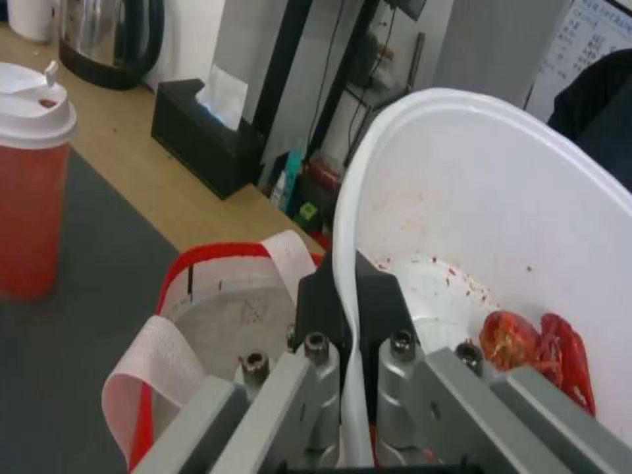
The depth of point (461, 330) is 212 mm.
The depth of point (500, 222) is 208 mm.
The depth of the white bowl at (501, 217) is 207 mm.
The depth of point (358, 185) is 129 mm.
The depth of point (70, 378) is 367 mm.
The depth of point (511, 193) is 202 mm.
